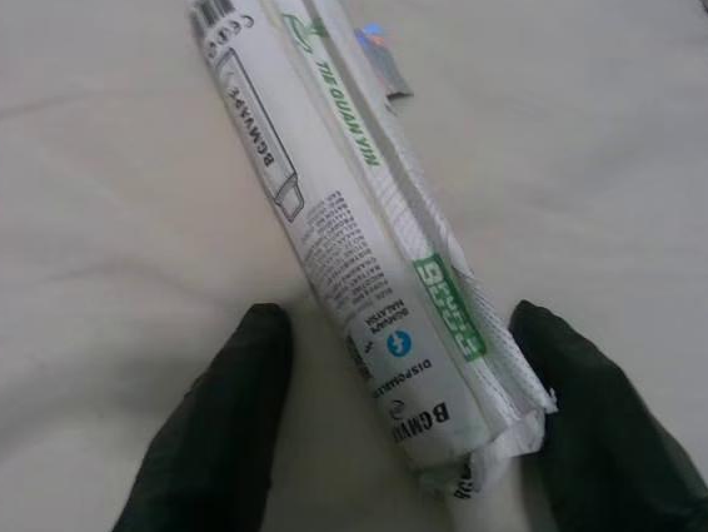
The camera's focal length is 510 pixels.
long white plastic-wrapped pack (x, y):
x=344, y=217
measured depth of the spot at pixel x=38, y=119:
0.115m
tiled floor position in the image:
not in the image
